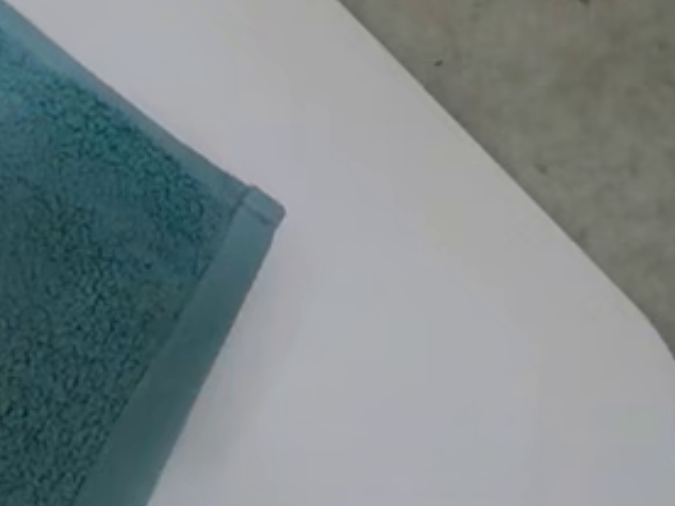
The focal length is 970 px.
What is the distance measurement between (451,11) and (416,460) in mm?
351

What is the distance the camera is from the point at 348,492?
0.305 m

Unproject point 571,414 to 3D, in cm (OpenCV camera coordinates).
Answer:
(11.0, 7.6, 47.3)

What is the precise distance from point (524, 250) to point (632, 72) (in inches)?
5.27

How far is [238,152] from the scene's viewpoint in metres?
0.412

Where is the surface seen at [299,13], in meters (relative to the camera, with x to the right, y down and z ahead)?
(-0.023, -0.142, 0.565)

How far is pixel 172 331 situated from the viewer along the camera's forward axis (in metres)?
0.273

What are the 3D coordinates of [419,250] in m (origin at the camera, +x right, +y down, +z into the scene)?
(0.038, -0.002, 0.464)

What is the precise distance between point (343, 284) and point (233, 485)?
0.130 meters

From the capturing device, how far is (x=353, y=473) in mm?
313

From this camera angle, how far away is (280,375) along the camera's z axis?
31.4cm

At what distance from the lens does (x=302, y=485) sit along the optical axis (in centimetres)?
29.1

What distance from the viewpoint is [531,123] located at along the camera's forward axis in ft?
2.066

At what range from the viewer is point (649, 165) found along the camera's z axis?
2.052 ft

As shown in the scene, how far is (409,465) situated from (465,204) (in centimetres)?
24.1

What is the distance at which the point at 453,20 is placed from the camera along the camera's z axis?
2.008 ft
